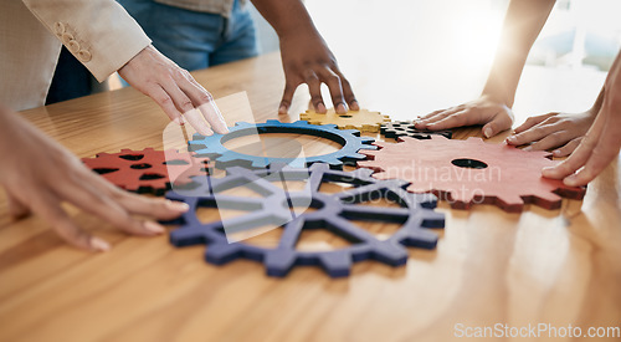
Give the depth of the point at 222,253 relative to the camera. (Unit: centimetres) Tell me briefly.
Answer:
The point at 222,253 is at a depth of 69 centimetres.
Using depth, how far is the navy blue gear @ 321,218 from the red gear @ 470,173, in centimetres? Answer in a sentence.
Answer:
As the crow flies, the navy blue gear @ 321,218 to the red gear @ 470,173 is 24 centimetres.
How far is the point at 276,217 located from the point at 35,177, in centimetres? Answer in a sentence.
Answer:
The point at 276,217 and the point at 35,177 sit about 26 centimetres from each other.
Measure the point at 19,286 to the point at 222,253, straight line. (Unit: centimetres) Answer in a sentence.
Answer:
In the real scene, the point at 19,286 and the point at 222,253 are separated by 20 centimetres, point to point.
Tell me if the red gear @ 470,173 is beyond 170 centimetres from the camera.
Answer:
nope
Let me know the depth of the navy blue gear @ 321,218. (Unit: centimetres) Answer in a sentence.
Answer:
From where the picture was taken, the navy blue gear @ 321,218 is about 75 centimetres away.
